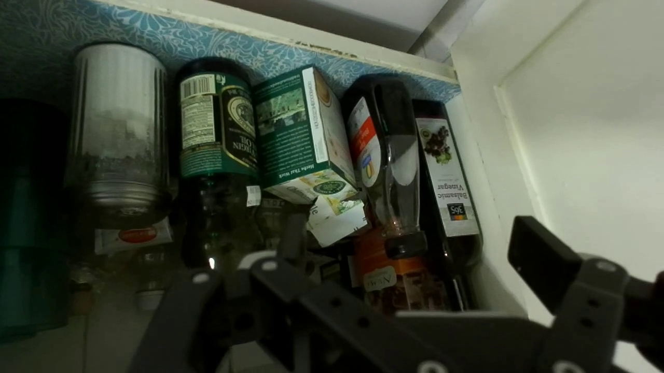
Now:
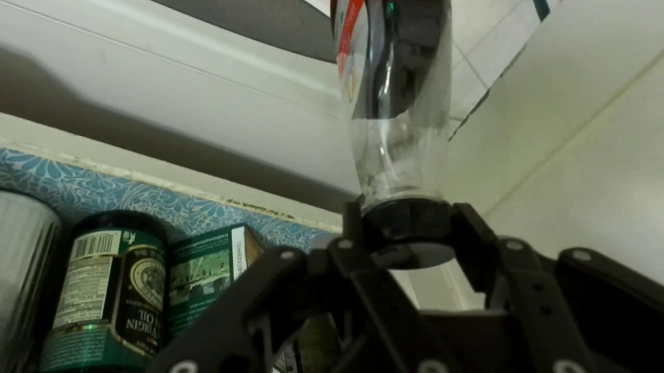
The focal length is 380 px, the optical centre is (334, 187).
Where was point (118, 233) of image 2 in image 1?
[212, 76]
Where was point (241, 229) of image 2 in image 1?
[310, 69]
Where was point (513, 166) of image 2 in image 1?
out of view
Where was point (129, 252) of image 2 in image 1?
[224, 91]
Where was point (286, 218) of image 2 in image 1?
[350, 58]
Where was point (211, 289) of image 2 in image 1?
[291, 121]
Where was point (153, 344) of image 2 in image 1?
[254, 161]
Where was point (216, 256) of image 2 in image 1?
[291, 94]
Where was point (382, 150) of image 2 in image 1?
out of view
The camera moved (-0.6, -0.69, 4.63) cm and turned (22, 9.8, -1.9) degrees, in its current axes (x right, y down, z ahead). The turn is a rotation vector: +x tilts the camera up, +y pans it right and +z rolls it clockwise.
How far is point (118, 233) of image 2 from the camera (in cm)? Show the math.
Match in image 1: (212, 76)
Lens distortion: small
Corrected for the turn = (212, 76) rotated by (-22, -9.8, 1.9) degrees = (143, 218)
Shift in x = 143 - 118 = 25 px
Pixels from centre = 143 - 334 = -191 px
Depth = (focal length · move right - pixels from centre · move ahead) / shift = (380 · (-0.6) - (-191) · 4.63) / 25 = (-228 - (-884.33)) / 25 = 656.33 / 25 = 26.3 cm
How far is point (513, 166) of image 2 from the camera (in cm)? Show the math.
Match in image 1: out of view, so can't triangulate
Depth ≈ 27.5 cm
